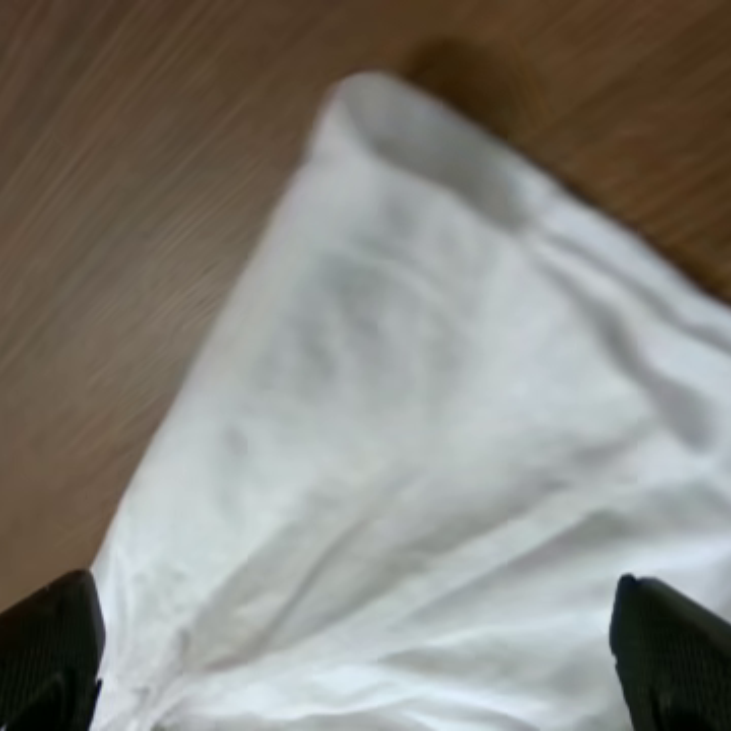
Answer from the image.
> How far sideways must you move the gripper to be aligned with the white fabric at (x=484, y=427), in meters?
From here, 0.029 m right.
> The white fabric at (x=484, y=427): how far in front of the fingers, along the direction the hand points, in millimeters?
Still 78 mm.
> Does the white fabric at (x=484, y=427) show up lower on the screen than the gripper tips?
No.
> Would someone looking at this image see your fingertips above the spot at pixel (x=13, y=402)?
No.
